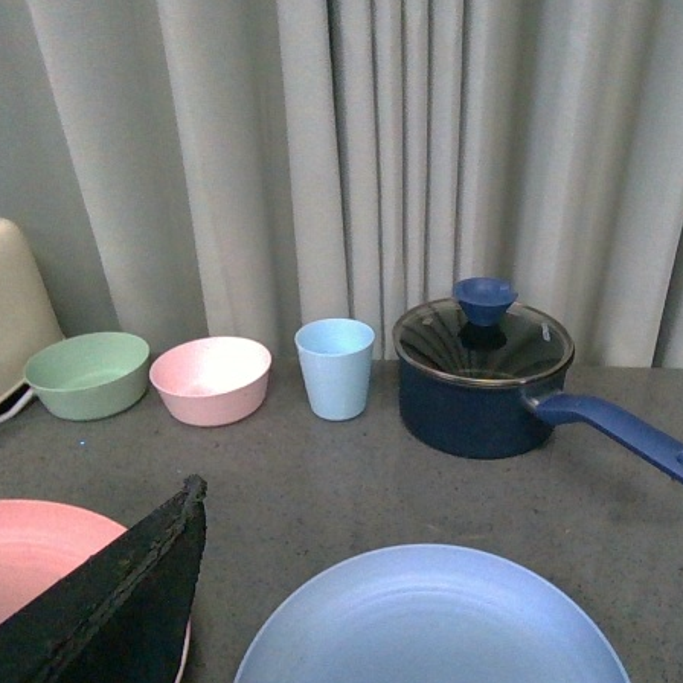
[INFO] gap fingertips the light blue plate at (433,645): 32.2 centimetres
